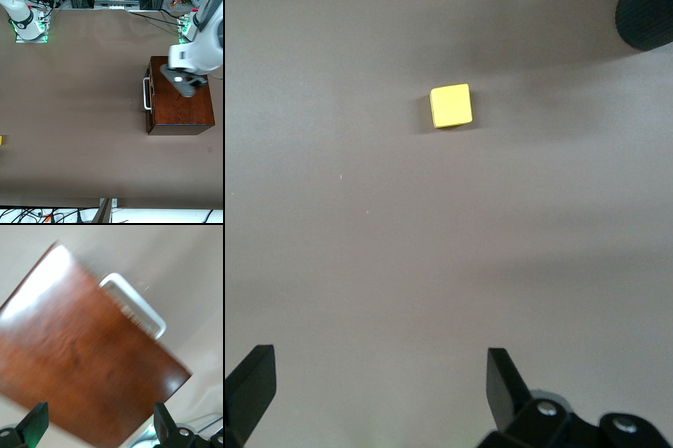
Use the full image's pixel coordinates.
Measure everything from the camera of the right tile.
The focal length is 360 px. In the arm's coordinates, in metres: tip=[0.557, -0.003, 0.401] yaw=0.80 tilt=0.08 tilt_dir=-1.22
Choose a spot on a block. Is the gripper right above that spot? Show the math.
Block: pixel (449, 106)
Going straight down, the gripper lands at: (407, 214)
Error right in the image ≈ 0.060 m
Error up in the image ≈ 0.154 m
Image right, in the arm's axes = (cos(yaw), sin(yaw)) = (cos(0.80), sin(0.80)) = (0.697, 0.717)
Image up, in the arm's axes = (-sin(yaw), cos(yaw)) = (-0.717, 0.697)
Move = error right * image right + error up * image up = 0.060 * (0.697, 0.717) + 0.154 * (-0.717, 0.697) = (-0.069, 0.150) m
Target = tip + move = (0.557, -0.003) + (-0.069, 0.150) = (0.488, 0.147) m
Length of the move = sqrt((-0.069)^2 + 0.150^2) = 0.165 m
Lined up (within 0.02 m)? 0.165 >= 0.02, so no
